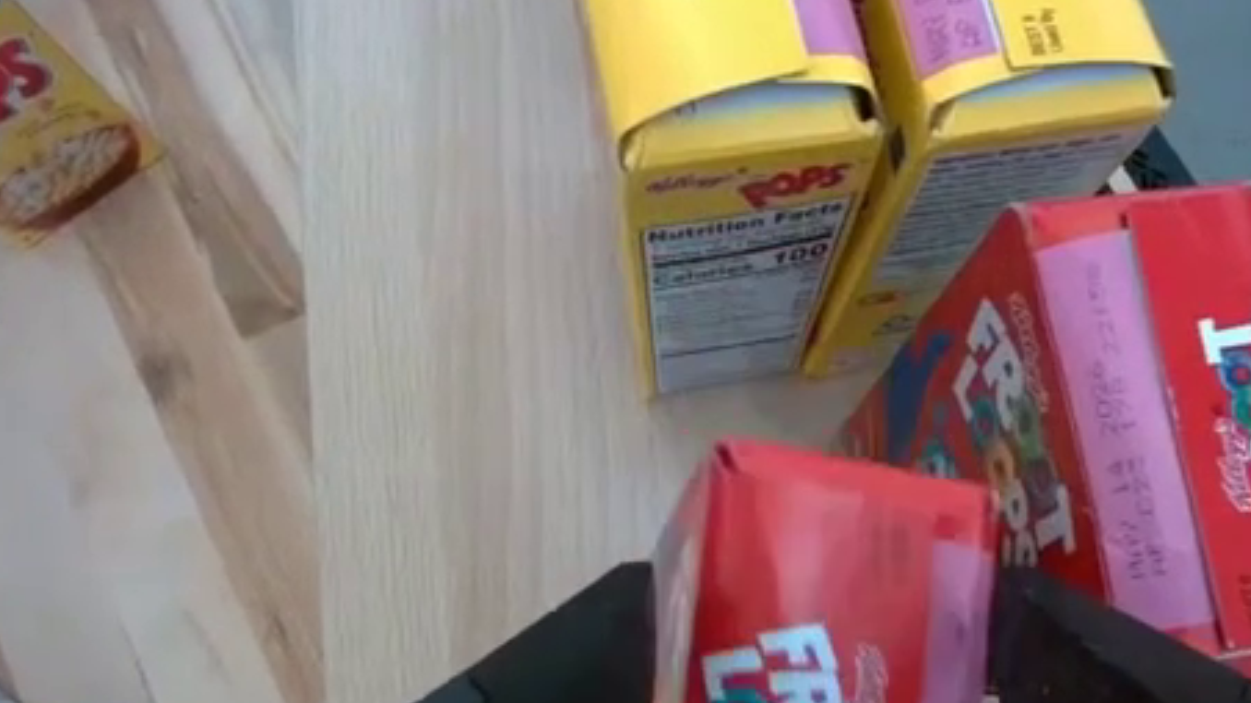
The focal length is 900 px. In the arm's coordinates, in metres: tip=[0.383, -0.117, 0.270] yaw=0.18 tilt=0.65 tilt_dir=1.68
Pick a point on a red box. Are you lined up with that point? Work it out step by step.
Red box: pixel (823, 560)
Going straight down, the gripper lands at: (830, 604)
Offset right in the picture: about -0.001 m
Offset up in the picture: about 0.005 m
Picture right, in the arm's axes = (cos(yaw), sin(yaw)) = (cos(0.18), sin(0.18)) = (0.984, 0.179)
Picture up, in the arm's axes = (-sin(yaw), cos(yaw)) = (-0.179, 0.984)
Move = offset right * picture right + offset up * picture up = -0.001 * (0.984, 0.179) + 0.005 * (-0.179, 0.984) = (-0.002, 0.005) m
Goal = tip + move = (0.383, -0.117) + (-0.002, 0.005) = (0.381, -0.112) m
Length of the move = sqrt((-0.002)^2 + 0.005^2) = 0.005 m
Lined up (within 0.02 m)? 0.005 < 0.02, so yes
